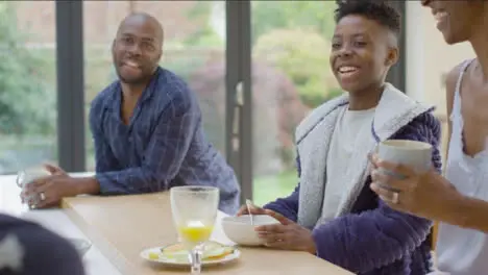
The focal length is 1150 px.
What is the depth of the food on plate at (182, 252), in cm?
233.8
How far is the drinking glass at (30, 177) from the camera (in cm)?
313.0
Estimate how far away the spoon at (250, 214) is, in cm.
260.3
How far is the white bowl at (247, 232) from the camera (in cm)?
244.7
